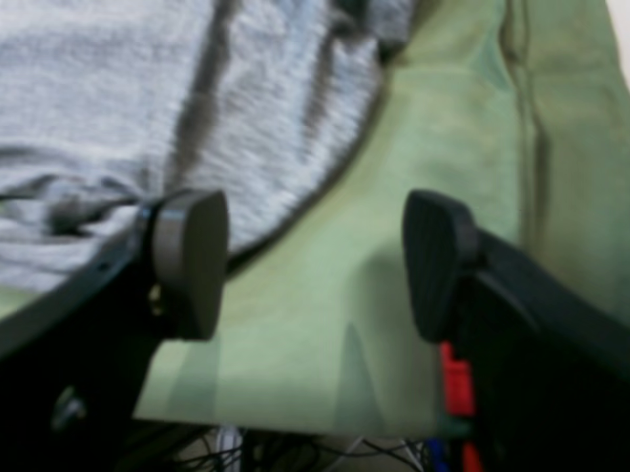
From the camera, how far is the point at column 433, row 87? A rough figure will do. Approx. 20 centimetres.
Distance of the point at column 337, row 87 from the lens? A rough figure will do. Approx. 20 centimetres.
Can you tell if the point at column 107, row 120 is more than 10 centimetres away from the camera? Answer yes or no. Yes.
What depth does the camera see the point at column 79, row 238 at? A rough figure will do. Approx. 20 centimetres.
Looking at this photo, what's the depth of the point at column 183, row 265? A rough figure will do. Approx. 8 centimetres.
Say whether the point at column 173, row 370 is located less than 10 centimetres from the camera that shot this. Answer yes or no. No.
